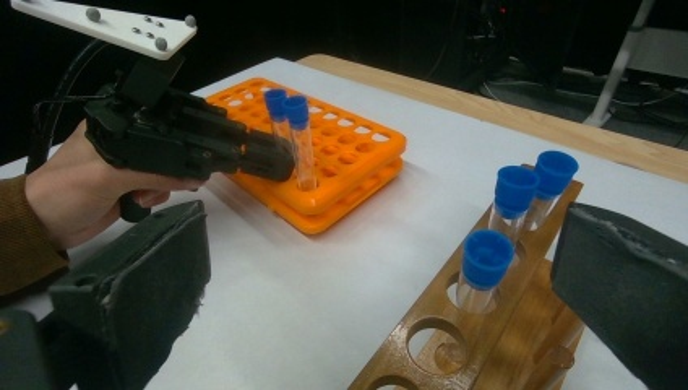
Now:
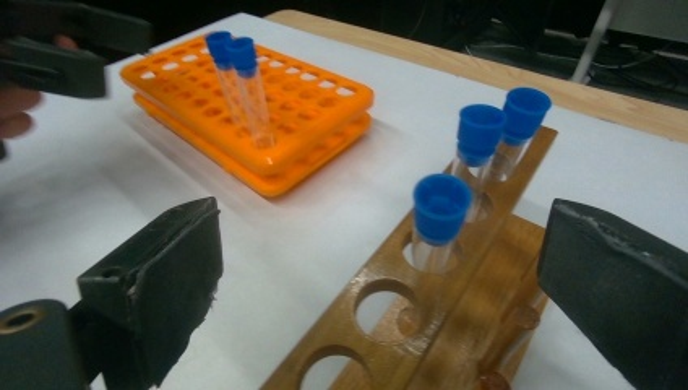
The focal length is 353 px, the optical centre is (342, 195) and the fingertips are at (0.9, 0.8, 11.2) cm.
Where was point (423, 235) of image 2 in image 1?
[470, 281]
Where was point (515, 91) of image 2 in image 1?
[545, 154]
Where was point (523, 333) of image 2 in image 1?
[559, 372]
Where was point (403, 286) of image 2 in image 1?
[449, 325]
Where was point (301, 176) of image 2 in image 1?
[339, 215]
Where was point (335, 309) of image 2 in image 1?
[391, 342]
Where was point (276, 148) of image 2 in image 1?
[319, 190]
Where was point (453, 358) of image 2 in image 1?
out of view
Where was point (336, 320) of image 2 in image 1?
[393, 353]
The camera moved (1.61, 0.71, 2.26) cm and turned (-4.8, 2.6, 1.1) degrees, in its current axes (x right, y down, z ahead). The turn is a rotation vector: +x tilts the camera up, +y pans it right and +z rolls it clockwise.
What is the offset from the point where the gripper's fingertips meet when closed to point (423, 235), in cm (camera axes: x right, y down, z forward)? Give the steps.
Match in image 1: (470, 281)
Lens distortion: small
Corrected for the turn = (470, 281) rotated by (4.8, -2.6, -1.1) degrees = (452, 247)
Parallax in x = 452 − 423 = 29 px
Pixels from centre = 452 − 342 = 110 px
Depth = (focal length × move right − pixels from centre × move ahead) ÷ parallax = (353 × 1.61 − 110 × 2.26) ÷ 29 = (568.33 − 248.6) ÷ 29 = 319.73 ÷ 29 = 11.0 cm
Right of the camera = (x − centre x) × depth ÷ focal length = (423 − 342) × 11.0 ÷ 353 = 2.5 cm
Down from the camera = (y − centre y) × depth ÷ focal length = (235 − 195) × 11.0 ÷ 353 = 1.2 cm
From the fingertips = (right, down, depth) − fingertips = (2.5, 1.2, 11.0) − (0.9, 0.8, 11.2) = (1.6, 0.4, -0.2) cm
Between the fingers? yes
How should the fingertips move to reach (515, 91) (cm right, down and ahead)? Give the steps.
Match in image 1: (545, 154)
Lens distortion: small
Corrected for the turn = (545, 154) rotated by (4.8, -2.6, -1.1) degrees = (526, 121)
Parallax in y = 121 − 91 = 30 px
Pixels from centre = 121 − 195 = -74 px
Depth = (focal length × move down − pixels from centre × move ahead) ÷ parallax = (353 × 0.71 − (-74) × 2.26) ÷ 30 = (250.63 − (-167.24)) ÷ 30 = 417.87 ÷ 30 = 13.9 cm
Right of the camera = (x − centre x) × depth ÷ focal length = (515 − 342) × 13.9 ÷ 353 = 6.8 cm
Down from the camera = (y − centre y) × depth ÷ focal length = (91 − 195) × 13.9 ÷ 353 = -4.1 cm
From the fingertips = (right, down, depth) − fingertips = (6.8, -4.1, 13.9) − (0.9, 0.8, 11.2) = (5.9, -4.9, 2.7) cm
Between the fingers? no
